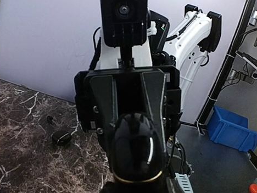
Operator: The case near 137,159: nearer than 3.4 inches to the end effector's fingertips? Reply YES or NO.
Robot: YES
